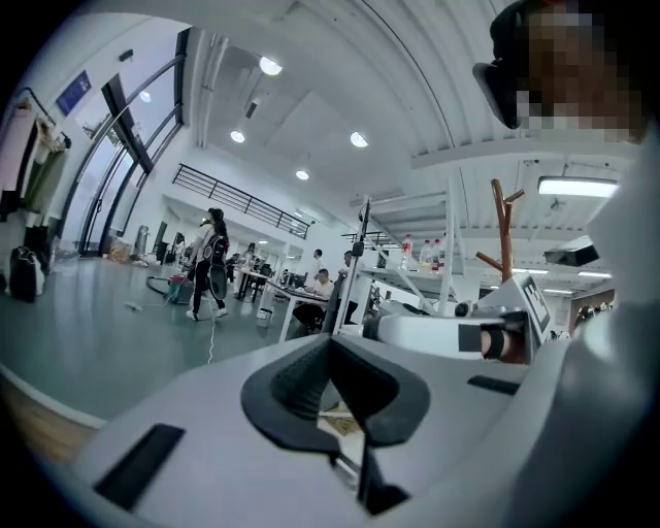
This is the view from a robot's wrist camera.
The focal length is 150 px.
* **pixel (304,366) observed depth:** 78 millimeters.
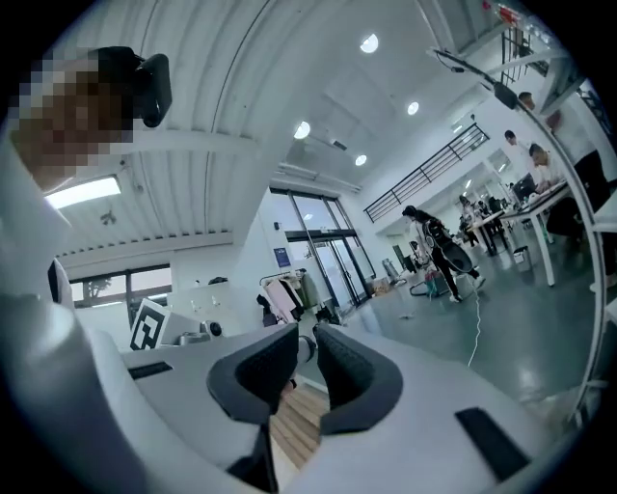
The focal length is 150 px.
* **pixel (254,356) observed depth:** 63 millimeters.
